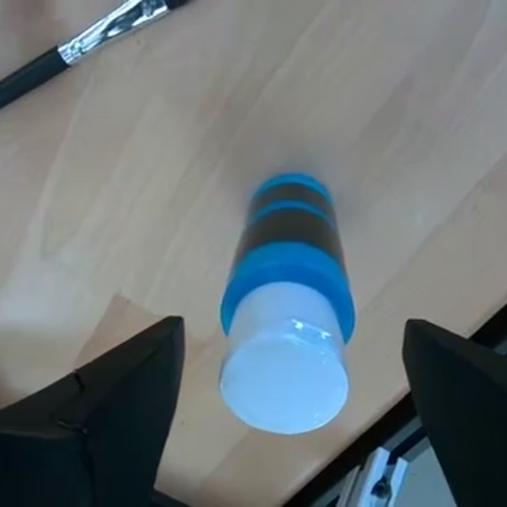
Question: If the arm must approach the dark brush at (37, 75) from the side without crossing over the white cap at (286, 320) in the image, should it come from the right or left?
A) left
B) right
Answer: A

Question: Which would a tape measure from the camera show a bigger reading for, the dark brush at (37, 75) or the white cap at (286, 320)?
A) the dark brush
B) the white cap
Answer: A

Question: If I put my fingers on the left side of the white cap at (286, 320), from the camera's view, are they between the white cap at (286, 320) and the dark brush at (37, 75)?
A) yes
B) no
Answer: A

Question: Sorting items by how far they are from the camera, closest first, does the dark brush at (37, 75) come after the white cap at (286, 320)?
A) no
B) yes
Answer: B

